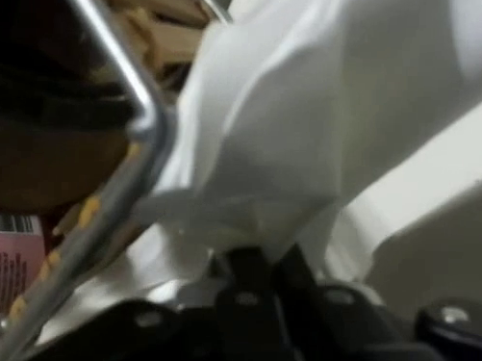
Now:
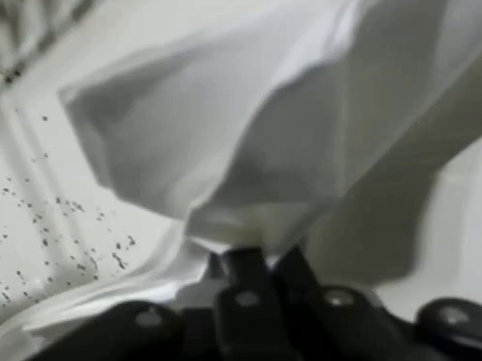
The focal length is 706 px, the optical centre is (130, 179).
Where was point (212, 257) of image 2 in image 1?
moved
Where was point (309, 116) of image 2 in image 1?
moved
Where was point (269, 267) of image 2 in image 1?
on the gripper
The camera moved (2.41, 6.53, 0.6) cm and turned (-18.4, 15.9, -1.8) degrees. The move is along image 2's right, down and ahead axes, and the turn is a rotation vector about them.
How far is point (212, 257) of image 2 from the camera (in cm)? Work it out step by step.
In image 1: it moved, so can't triangulate
Depth ≈ 15.3 cm
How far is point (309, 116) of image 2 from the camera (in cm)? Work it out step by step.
In image 1: it moved, so can't triangulate
Depth ≈ 13.0 cm
